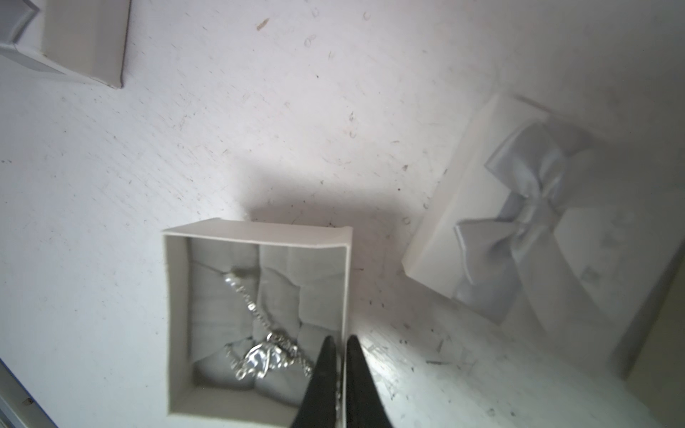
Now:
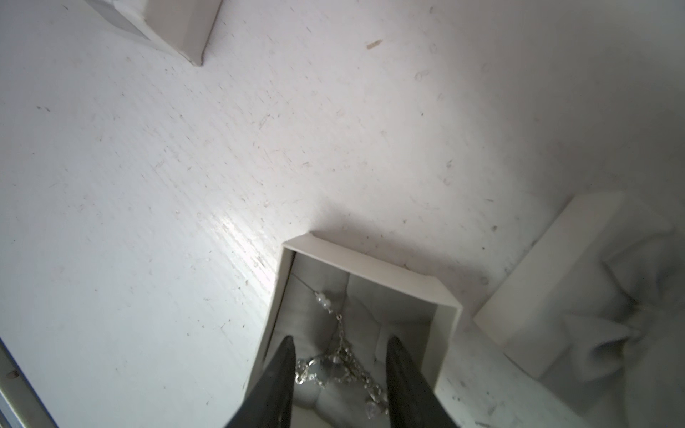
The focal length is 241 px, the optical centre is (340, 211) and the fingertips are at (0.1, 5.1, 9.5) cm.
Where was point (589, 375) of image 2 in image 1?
[484, 278]
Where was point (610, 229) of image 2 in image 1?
[491, 133]
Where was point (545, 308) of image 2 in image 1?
[446, 228]
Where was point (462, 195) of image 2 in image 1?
[369, 143]
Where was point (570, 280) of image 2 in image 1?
[464, 194]
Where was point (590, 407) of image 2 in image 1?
[507, 312]
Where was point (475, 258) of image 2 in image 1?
[392, 201]
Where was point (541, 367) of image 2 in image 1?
[452, 286]
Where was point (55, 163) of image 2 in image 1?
[23, 206]
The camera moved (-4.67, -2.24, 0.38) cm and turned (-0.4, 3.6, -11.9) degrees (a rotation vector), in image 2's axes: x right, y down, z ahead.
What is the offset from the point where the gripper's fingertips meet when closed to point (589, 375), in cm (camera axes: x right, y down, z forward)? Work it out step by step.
Same point in image 1: (484, 278)
Lens distortion: small
Without the rotation = (484, 278) rotated by (0.4, -3.6, 11.9) degrees = (448, 300)
Shift in x = 448 - 589 = -141 px
Pixels from centre = 448 - 340 = 108 px
Depth = (focal length * move right - pixels from centre * move ahead) / shift = (241 * (-4.67) - 108 * 0.38) / (-141) = (-1125.47 - 41.04) / (-141) = -1166.51 / (-141) = 8.3 cm
Right of the camera ≈ 8.6 cm
Down from the camera ≈ 5.3 cm
Offset = (right, down, depth) - fingertips = (8.6, 5.3, 8.3) - (0.1, 5.1, 9.5) = (8.5, 0.2, -1.2) cm
Is that point where the fingertips would close? no
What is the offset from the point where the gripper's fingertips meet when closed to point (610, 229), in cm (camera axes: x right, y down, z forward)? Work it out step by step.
Same point in image 1: (491, 133)
Lens distortion: small
Without the rotation = (491, 133) rotated by (0.4, -3.6, 11.9) degrees = (483, 164)
Shift in x = 483 - 610 = -127 px
Pixels from centre = 483 - 340 = 143 px
Depth = (focal length * move right - pixels from centre * move ahead) / shift = (241 * (-4.67) - 143 * 0.38) / (-127) = (-1125.47 - 54.34) / (-127) = -1179.81 / (-127) = 9.3 cm
Right of the camera = (x - centre x) * depth / focal length = (610 - 340) * 9.3 / 241 = 10.4 cm
Down from the camera = (y - centre y) * depth / focal length = (229 - 211) * 9.3 / 241 = 0.7 cm
Offset = (right, down, depth) - fingertips = (10.4, 0.7, 9.3) - (0.1, 5.1, 9.5) = (10.3, -4.4, -0.2) cm
Is that point where the fingertips would close? no
